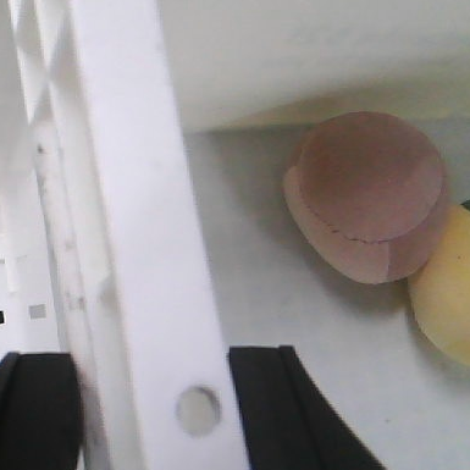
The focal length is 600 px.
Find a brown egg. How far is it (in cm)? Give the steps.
Position in the image: (365, 195)
Edge pixels: (293, 157), (441, 232)
Size in the image = √((441 - 293)² + (232 - 157)²) = 166 px
Physical size ≈ 8.0 cm
Depth = focal length × physical size / size in the image = 600 × 8.0 / 166 = 28.9 cm
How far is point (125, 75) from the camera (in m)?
0.090
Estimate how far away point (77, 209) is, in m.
0.101
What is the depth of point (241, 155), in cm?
33.6
